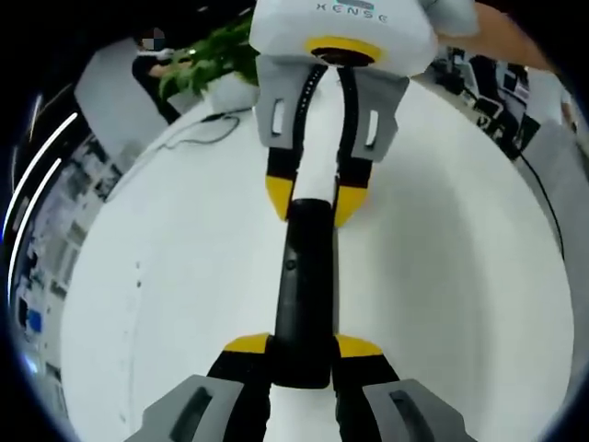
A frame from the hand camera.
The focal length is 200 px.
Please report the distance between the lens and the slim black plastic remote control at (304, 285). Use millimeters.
126 mm
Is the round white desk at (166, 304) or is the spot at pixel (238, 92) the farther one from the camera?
the spot at pixel (238, 92)
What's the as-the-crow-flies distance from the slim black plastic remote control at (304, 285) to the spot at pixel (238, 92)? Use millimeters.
551 mm
